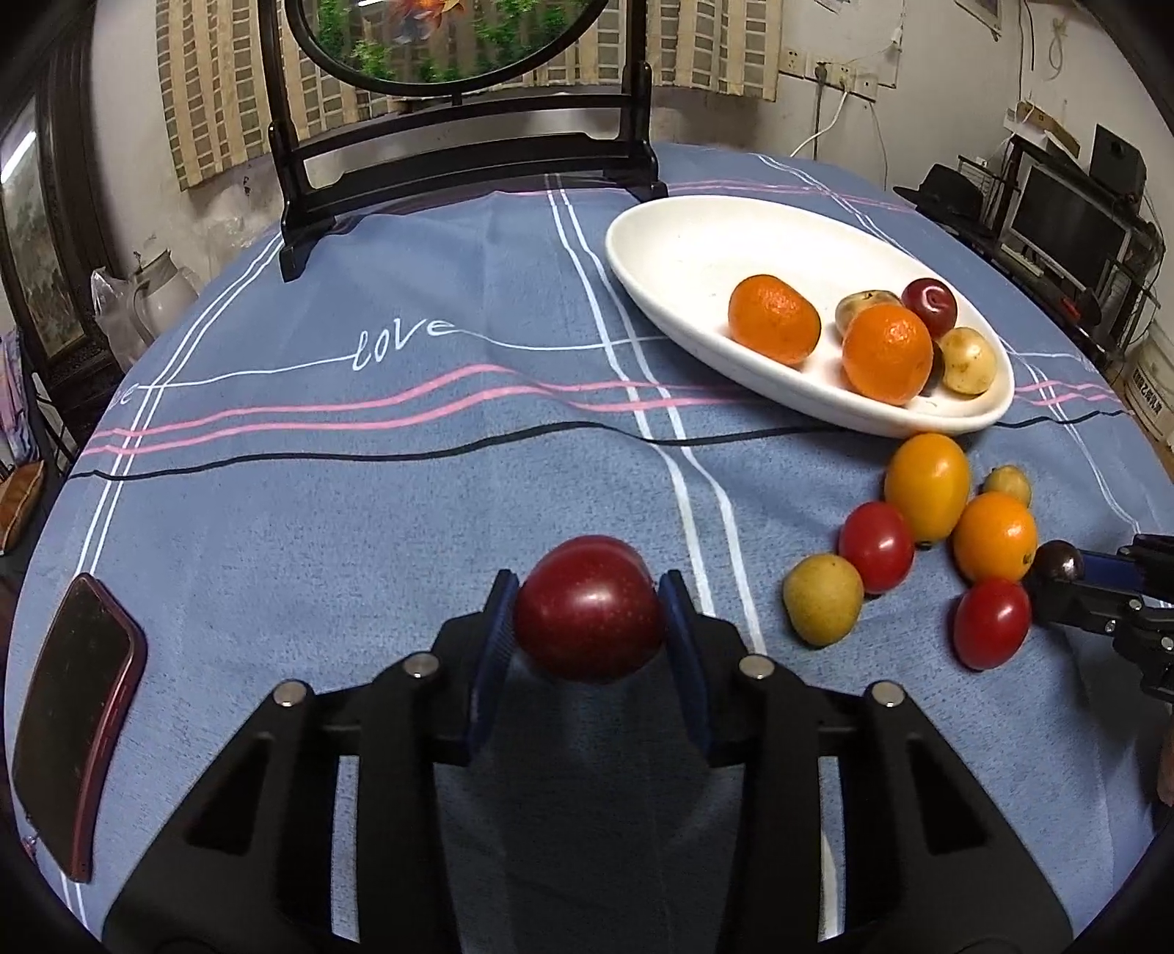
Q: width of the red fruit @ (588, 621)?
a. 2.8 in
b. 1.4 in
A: b. 1.4 in
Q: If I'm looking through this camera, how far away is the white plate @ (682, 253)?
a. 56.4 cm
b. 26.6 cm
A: b. 26.6 cm
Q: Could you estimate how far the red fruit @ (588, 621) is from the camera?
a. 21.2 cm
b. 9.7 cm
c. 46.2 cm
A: b. 9.7 cm
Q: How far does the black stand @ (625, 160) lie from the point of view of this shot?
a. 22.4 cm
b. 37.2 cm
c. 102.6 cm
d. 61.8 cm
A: b. 37.2 cm
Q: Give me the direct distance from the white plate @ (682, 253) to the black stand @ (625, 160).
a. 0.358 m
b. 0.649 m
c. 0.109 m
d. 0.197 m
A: d. 0.197 m
